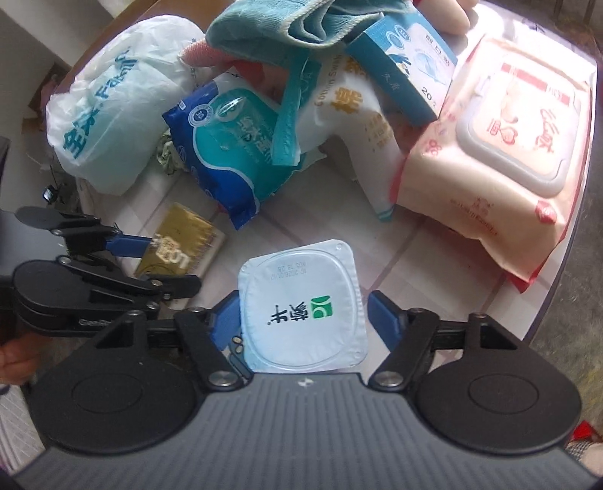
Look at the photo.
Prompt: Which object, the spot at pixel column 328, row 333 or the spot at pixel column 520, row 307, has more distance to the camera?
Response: The spot at pixel column 520, row 307 lies farther out.

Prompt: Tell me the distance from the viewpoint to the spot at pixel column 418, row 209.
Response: I'd say 168 mm.

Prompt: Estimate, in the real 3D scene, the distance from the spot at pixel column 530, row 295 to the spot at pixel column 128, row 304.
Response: About 254 mm, straight-line.

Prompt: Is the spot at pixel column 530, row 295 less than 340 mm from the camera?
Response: yes

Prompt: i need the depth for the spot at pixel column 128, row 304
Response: I'd say 132 mm.

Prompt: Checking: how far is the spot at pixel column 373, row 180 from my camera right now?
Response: Estimated at 182 mm.

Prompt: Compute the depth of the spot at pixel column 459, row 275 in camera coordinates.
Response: The depth is 168 mm.

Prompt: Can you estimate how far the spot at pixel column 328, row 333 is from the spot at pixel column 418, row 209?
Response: Best guess: 100 mm.

